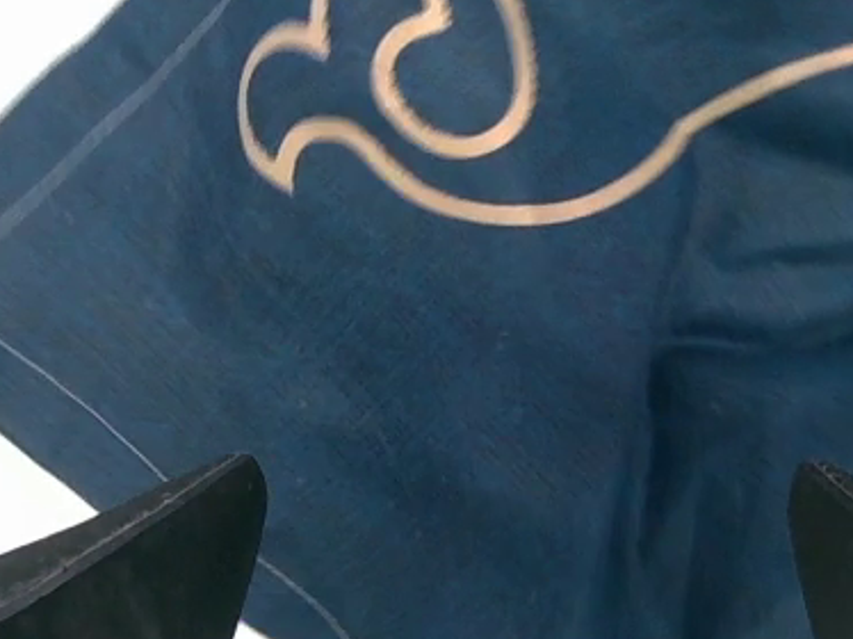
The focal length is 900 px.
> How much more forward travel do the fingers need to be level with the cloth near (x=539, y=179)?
10.5 cm
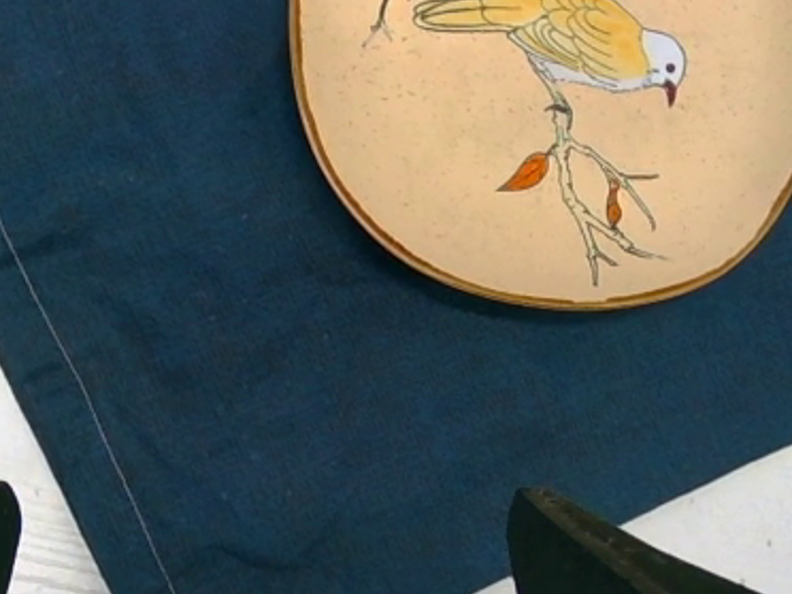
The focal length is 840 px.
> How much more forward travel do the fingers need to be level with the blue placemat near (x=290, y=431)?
10.1 cm
